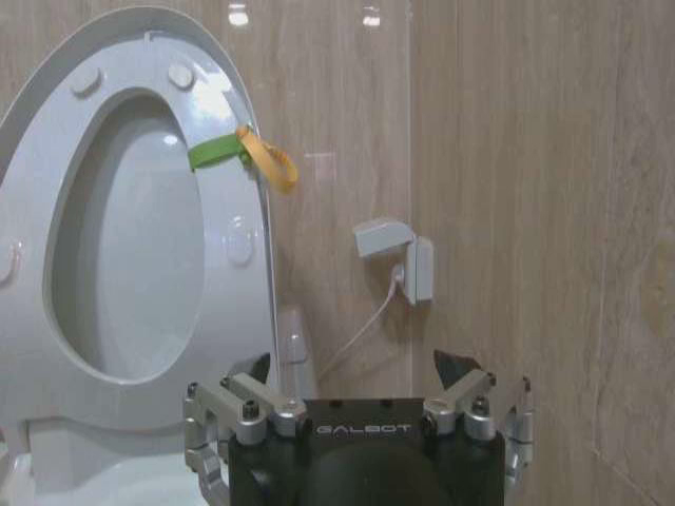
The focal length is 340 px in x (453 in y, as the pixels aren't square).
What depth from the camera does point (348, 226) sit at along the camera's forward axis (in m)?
0.836

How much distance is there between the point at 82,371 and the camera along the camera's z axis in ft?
1.428

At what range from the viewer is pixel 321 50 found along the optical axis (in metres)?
0.802

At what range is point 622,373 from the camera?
30.8 centimetres

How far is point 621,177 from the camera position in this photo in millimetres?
303

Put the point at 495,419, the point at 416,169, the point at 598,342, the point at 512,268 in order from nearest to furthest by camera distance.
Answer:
the point at 495,419 → the point at 598,342 → the point at 512,268 → the point at 416,169

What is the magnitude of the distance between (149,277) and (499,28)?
1.918ft

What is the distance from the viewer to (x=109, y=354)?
0.490 metres

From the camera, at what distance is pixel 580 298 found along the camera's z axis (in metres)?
0.355

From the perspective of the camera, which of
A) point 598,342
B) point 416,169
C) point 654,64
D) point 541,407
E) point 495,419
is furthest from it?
point 416,169

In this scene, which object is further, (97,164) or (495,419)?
(97,164)

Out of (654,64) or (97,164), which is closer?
(654,64)

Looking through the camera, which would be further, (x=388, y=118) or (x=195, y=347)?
(x=388, y=118)

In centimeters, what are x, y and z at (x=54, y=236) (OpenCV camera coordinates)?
(-38.9, -2.1, 45.1)

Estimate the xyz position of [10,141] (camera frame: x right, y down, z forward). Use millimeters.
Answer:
(-467, -122, 471)

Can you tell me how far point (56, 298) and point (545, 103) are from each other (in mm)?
651

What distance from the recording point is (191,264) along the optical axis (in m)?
0.519

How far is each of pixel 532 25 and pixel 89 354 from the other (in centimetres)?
67.7

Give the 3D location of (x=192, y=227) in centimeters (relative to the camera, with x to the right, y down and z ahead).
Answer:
(-23.1, -3.6, 52.0)

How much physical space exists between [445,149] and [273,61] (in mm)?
427

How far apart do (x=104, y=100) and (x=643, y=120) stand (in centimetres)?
63.8

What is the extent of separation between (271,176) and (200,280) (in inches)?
7.27

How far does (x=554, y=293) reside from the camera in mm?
394
